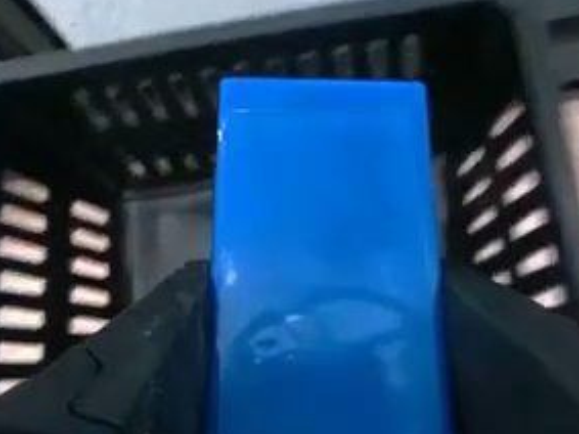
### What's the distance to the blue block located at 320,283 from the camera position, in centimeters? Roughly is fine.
10cm

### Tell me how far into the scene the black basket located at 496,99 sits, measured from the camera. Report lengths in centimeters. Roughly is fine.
13cm

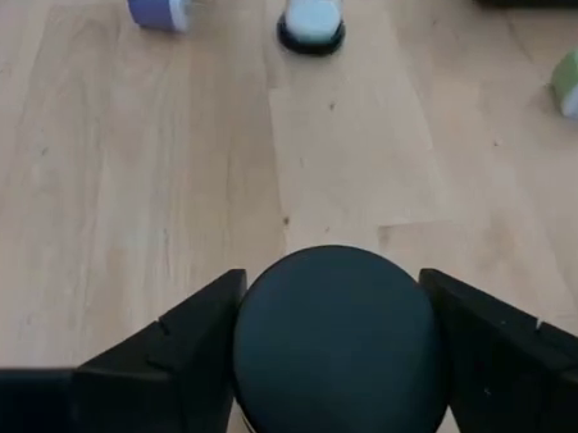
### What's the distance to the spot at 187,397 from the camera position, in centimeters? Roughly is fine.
6cm

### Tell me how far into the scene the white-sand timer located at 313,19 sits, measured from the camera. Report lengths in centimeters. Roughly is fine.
26cm

